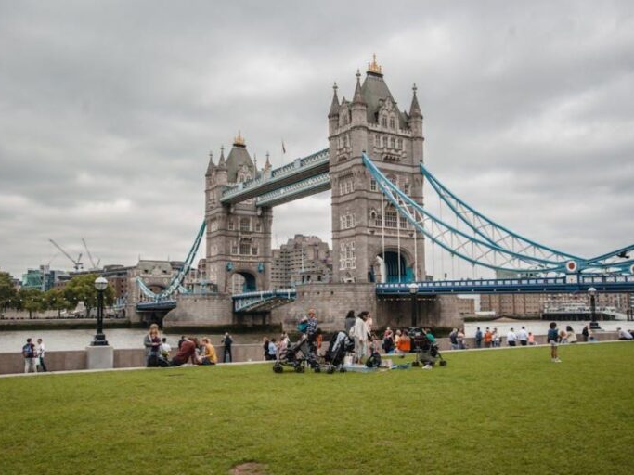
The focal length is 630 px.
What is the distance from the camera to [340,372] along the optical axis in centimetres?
1591

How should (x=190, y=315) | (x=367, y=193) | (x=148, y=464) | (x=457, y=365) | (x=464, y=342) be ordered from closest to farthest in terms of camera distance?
1. (x=148, y=464)
2. (x=457, y=365)
3. (x=464, y=342)
4. (x=367, y=193)
5. (x=190, y=315)

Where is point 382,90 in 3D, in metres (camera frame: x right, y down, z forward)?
(6.77, -15.11, 64.56)

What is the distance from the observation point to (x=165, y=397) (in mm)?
11682

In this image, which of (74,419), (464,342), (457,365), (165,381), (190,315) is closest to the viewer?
(74,419)

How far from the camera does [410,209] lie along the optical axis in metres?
61.4

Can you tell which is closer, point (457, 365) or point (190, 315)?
point (457, 365)

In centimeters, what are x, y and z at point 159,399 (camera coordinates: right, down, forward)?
(-287, 295, 1145)

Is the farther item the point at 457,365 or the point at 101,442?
the point at 457,365

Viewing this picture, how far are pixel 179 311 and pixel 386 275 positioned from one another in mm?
25718

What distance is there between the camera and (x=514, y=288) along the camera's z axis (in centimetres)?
4686

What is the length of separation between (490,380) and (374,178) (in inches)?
1869

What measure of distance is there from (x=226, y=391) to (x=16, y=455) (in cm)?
521

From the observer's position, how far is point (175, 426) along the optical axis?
9072 millimetres

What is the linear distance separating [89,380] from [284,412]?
6.46 metres

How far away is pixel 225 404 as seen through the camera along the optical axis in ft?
35.2

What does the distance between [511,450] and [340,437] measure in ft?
7.10

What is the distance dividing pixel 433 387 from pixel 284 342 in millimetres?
9155

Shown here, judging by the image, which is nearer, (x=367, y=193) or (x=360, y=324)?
(x=360, y=324)

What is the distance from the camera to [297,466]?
7094mm

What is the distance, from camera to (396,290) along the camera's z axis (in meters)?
53.5

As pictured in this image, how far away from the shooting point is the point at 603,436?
8.12m

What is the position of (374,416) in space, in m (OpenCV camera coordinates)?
(0.89, 2.77, 9.73)
